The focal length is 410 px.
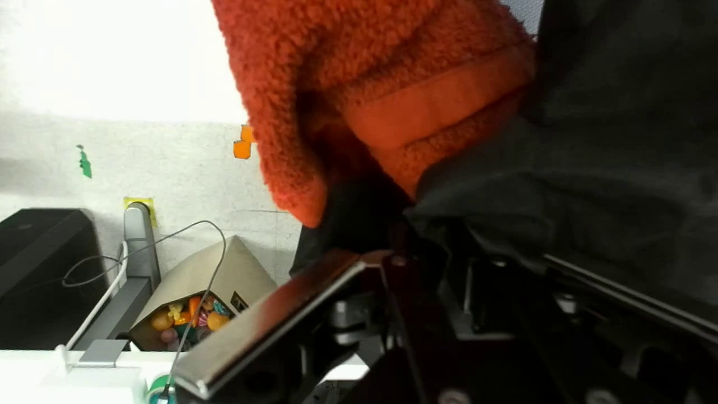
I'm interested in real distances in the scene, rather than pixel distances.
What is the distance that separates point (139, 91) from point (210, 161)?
0.813ft

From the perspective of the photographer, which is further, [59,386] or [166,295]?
[166,295]

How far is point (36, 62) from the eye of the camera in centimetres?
103.4

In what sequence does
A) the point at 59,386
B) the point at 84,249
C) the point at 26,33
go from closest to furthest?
1. the point at 59,386
2. the point at 26,33
3. the point at 84,249

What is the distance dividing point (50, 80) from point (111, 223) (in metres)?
0.413

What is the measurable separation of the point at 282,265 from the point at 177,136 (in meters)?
0.481

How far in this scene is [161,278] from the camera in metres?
1.279

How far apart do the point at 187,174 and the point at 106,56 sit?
34.9 centimetres

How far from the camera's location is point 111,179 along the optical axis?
116.4 cm

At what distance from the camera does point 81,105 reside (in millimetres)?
1080

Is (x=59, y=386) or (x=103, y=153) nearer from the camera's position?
(x=59, y=386)

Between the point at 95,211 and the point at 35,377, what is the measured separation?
676 millimetres

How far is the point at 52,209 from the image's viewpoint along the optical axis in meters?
1.193

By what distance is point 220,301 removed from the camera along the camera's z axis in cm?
102.9

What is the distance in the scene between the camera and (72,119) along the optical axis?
109.5 cm

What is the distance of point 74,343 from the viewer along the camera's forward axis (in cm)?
86.9

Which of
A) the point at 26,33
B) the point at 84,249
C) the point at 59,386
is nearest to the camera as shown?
the point at 59,386

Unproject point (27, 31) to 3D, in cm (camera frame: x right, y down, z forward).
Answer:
(-81.1, -41.5, 100.6)

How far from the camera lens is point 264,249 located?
4.120 ft

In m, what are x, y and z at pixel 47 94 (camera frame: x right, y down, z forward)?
(-0.806, -0.278, 1.067)

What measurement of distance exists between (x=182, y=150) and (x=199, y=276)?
34.8 centimetres

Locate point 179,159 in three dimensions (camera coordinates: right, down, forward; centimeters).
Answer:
(-49.9, -11.8, 114.2)
